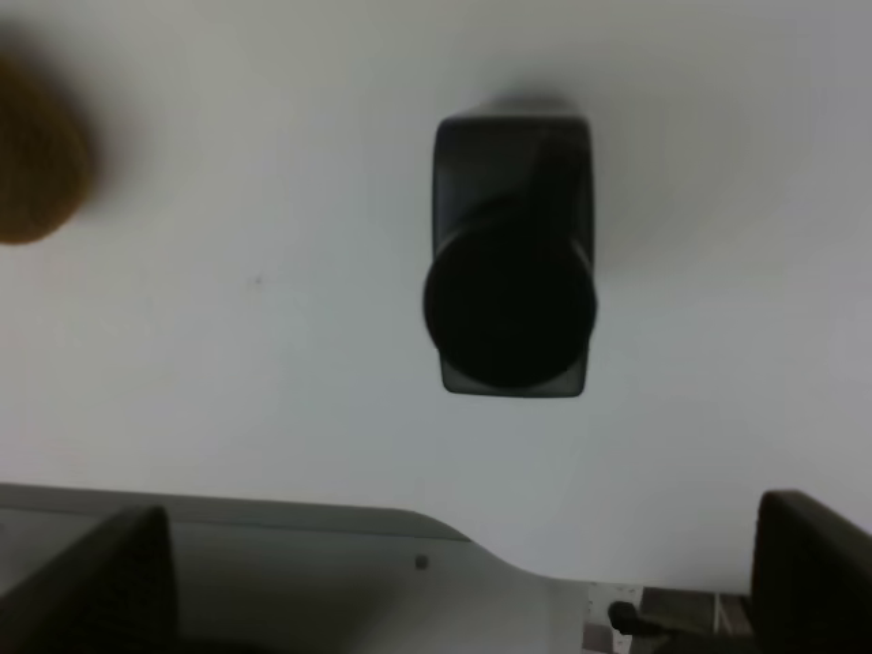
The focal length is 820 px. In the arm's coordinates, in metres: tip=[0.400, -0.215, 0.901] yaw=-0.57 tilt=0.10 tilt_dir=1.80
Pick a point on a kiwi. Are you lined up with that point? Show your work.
Kiwi: pixel (44, 153)
Going straight down, the gripper lands at: (481, 262)
Error right in the picture ≈ -0.139 m
Error up in the picture ≈ 0.038 m
Picture right, in the arm's axes = (cos(yaw), sin(yaw)) = (cos(-0.57), sin(-0.57)) = (0.842, -0.540)
Picture up, in the arm's axes = (-sin(yaw), cos(yaw)) = (0.540, 0.842)
Move = error right * picture right + error up * picture up = -0.139 * (0.842, -0.540) + 0.038 * (0.540, 0.842) = (-0.097, 0.107) m
New position = tip + move = (0.400, -0.215) + (-0.097, 0.107) = (0.303, -0.108) m
Length of the move = sqrt((-0.097)^2 + 0.107^2) = 0.144 m
Lined up (within 0.02 m)? 0.144 >= 0.02, so no
